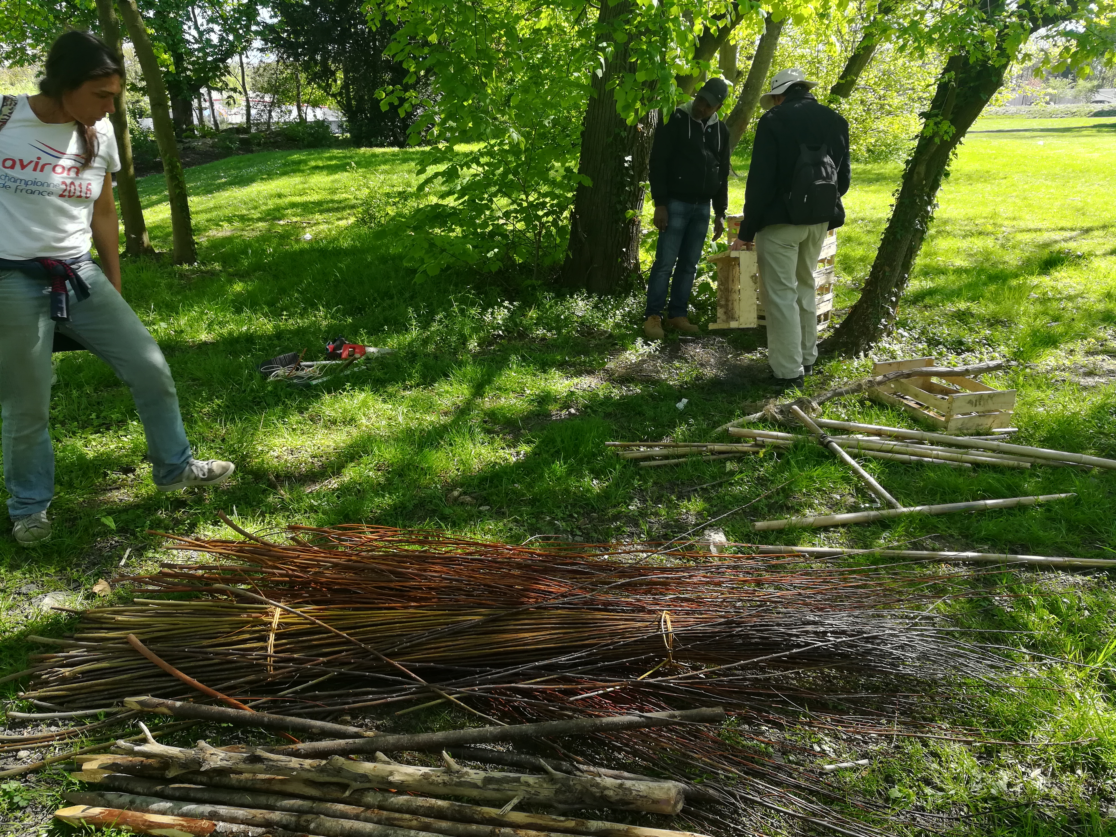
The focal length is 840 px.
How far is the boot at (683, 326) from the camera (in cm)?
623.1
